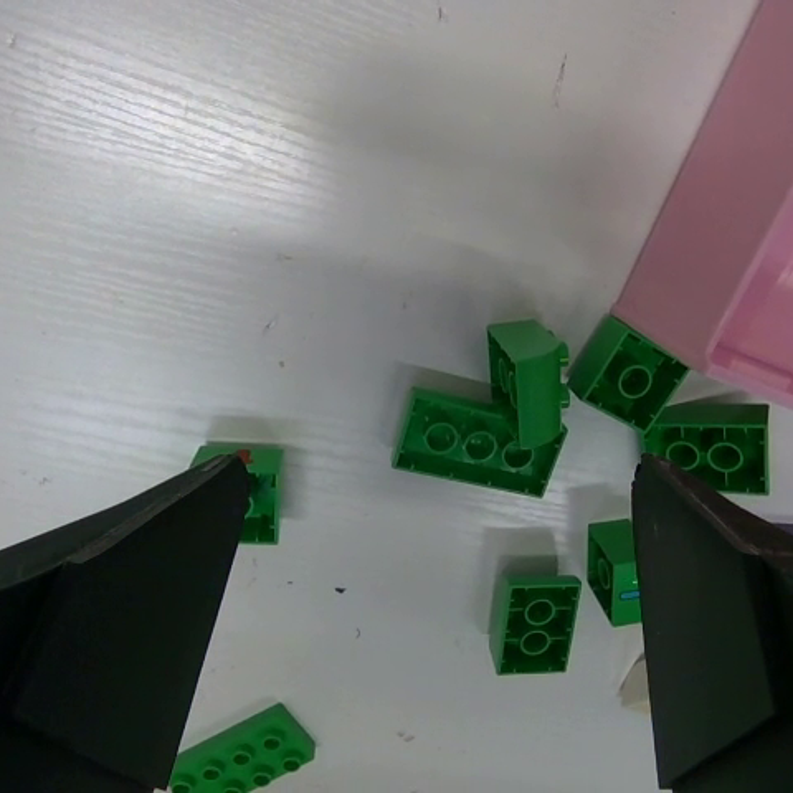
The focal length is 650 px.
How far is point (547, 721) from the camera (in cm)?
32.5
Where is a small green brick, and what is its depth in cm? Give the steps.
Position in the image: (620, 372)
Edge pixels: (583, 348), (664, 402)
Size in pixels = sqrt((664 - 583)^2 + (402 - 348)^2) = 97 px
True size ≈ 3.7 cm
Depth = focal length * true size / size in pixels = 650 * 3.7 / 97 = 24.8 cm
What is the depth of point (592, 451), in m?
0.273
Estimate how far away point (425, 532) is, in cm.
27.6
